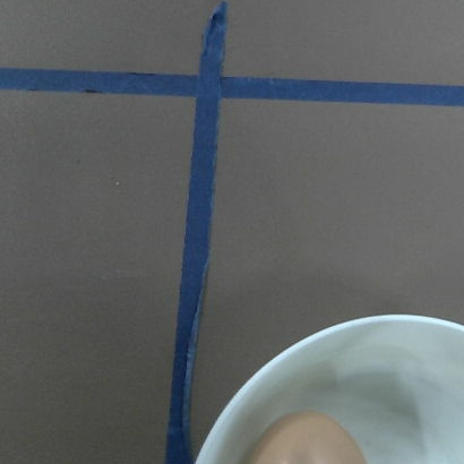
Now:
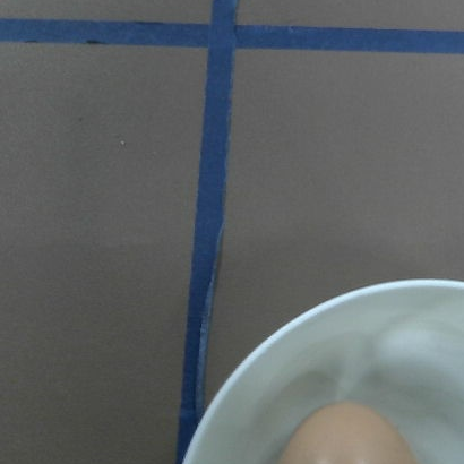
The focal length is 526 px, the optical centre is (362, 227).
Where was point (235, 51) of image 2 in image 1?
[221, 101]
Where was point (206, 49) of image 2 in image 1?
[194, 98]
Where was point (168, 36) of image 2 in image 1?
[159, 86]
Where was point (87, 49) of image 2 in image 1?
[85, 97]
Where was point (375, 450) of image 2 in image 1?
[342, 463]
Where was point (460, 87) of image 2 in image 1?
[423, 135]
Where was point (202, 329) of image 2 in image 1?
[188, 355]
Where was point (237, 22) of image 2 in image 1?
[222, 74]
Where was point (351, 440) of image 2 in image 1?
[321, 454]
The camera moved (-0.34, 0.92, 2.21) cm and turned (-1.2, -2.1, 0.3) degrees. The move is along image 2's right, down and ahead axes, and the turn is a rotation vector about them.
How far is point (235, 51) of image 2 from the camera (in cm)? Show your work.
Match in image 1: (221, 101)
Lens distortion: small
Without the rotation = (221, 101) rotated by (1.2, 2.1, -0.3) degrees = (240, 91)
Disparity in y = 91 - 51 = 40 px
Pixels from centre = 91 - 227 = -136 px
Depth = (focal length * move down - pixels from centre * move ahead) / disparity = (526 * 0.92 - (-136) * 2.21) / 40 = (483.92 - (-300.56)) / 40 = 784.48 / 40 = 19.6 cm
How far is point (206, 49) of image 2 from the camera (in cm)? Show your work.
Match in image 1: (194, 98)
Lens distortion: small
Without the rotation = (194, 98) rotated by (1.2, 2.1, -0.3) degrees = (213, 89)
Disparity in y = 89 - 49 = 40 px
Pixels from centre = 89 - 227 = -138 px
Depth = (focal length * move down - pixels from centre * move ahead) / disparity = (526 * 0.92 - (-138) * 2.21) / 40 = (483.92 - (-304.98)) / 40 = 788.9 / 40 = 19.7 cm
